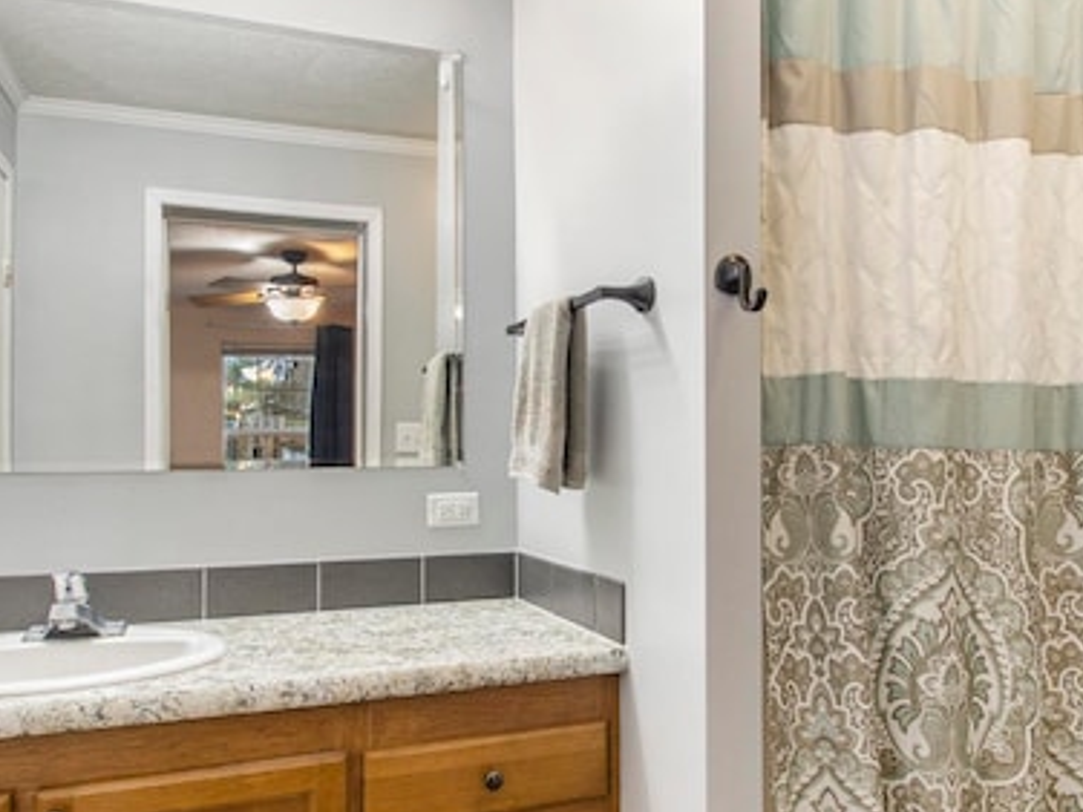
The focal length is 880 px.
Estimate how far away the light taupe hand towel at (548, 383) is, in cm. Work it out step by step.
Endpoints: (553, 300), (552, 493)
True size ≈ 36.7 cm
Size in the image = √((553 − 552)² + (493 − 300)²) = 193 px
Distance from the camera = focal length × true size / size in the image = 880 × 36.7 / 193 = 167.3 cm
